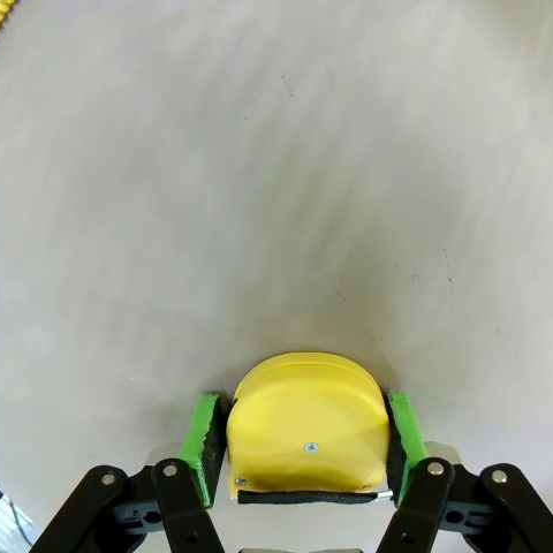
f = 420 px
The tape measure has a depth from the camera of 12cm.
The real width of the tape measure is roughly 5cm.
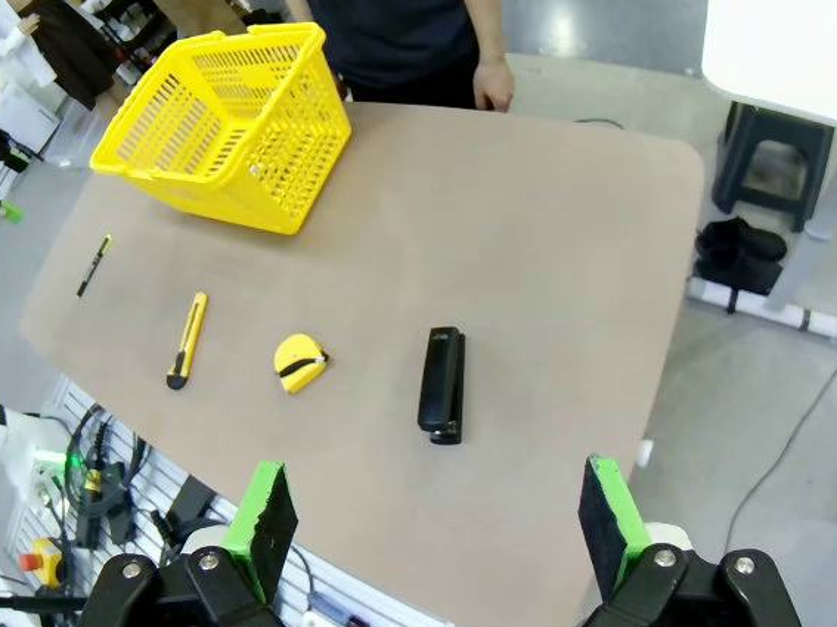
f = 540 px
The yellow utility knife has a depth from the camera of 70cm.
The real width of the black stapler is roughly 4cm.
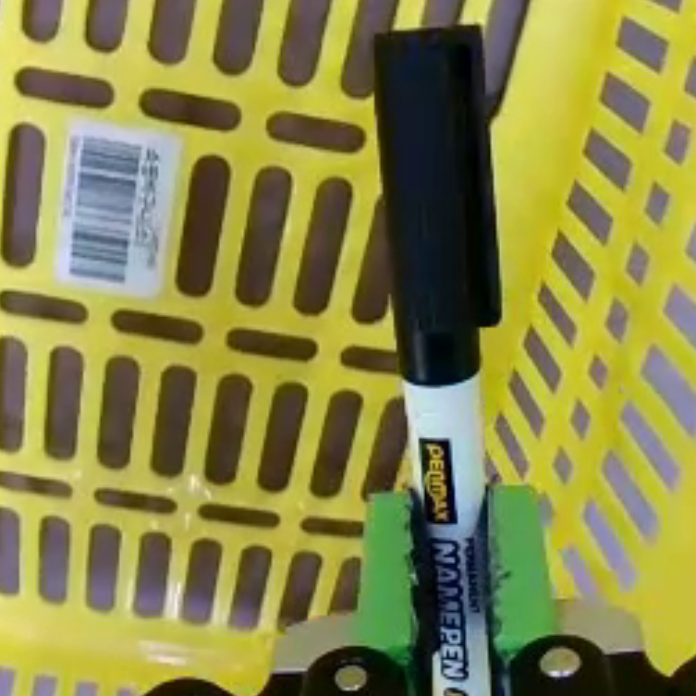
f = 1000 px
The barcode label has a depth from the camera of 22cm.
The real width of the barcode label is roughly 2cm.
